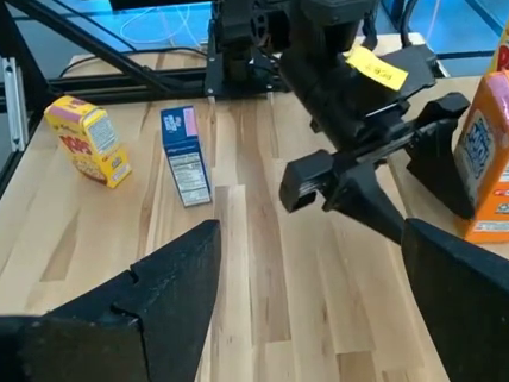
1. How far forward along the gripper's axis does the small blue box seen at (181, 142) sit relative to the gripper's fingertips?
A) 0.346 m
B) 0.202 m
A) 0.346 m
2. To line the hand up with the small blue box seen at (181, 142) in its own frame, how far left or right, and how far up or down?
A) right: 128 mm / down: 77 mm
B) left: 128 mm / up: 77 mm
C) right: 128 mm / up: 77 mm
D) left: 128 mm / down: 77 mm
D) left: 128 mm / down: 77 mm
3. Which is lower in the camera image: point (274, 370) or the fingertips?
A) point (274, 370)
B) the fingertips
A) point (274, 370)
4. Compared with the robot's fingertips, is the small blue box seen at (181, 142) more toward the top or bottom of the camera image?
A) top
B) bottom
A) top
